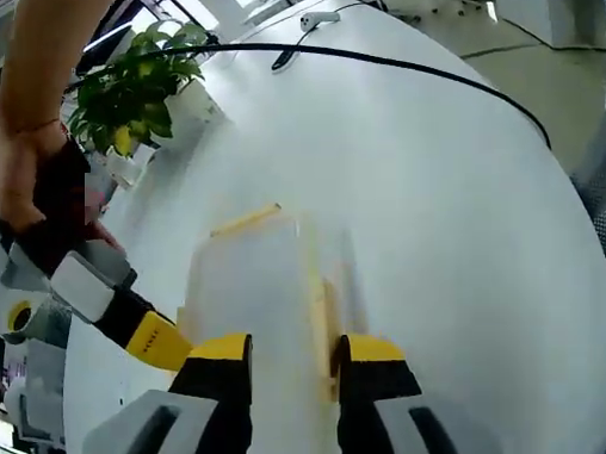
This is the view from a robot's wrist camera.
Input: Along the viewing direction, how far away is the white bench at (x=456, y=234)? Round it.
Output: 0.16 meters
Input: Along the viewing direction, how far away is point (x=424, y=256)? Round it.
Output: 0.17 meters
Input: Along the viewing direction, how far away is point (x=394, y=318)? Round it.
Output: 0.16 meters
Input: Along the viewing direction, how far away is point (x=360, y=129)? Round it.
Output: 0.27 meters
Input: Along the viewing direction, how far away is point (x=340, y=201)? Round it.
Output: 0.24 meters
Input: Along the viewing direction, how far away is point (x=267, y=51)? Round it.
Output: 0.69 meters
